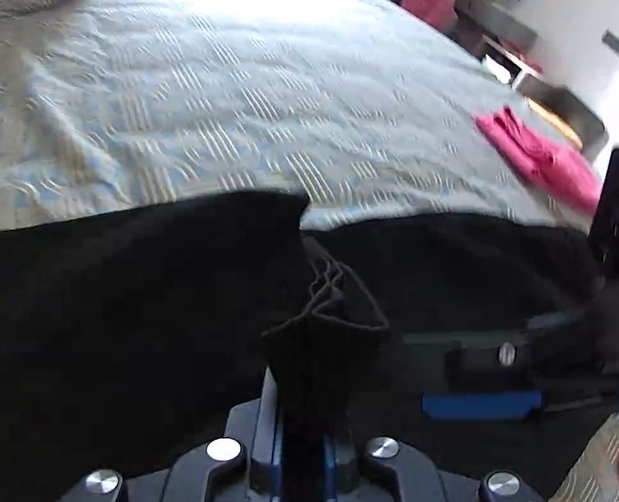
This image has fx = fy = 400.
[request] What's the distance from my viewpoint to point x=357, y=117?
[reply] 431mm
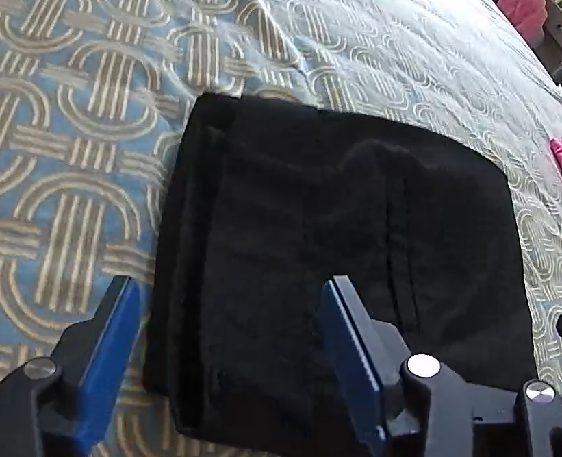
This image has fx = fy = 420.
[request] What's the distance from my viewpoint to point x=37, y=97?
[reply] 198mm
